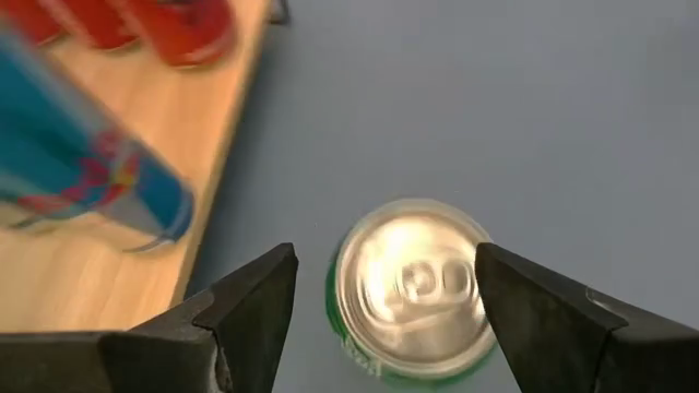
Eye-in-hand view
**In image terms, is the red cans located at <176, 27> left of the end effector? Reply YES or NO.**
YES

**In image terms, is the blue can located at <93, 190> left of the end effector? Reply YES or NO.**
YES

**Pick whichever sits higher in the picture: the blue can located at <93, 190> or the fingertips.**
the blue can located at <93, 190>

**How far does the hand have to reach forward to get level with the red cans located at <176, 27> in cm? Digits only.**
14.2

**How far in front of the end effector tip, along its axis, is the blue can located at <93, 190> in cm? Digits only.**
3.2

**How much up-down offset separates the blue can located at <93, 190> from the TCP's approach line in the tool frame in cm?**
1.3 up

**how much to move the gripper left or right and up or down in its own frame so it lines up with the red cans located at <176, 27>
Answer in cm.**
11.9 left / 8.2 up

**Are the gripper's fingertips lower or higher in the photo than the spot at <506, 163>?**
lower

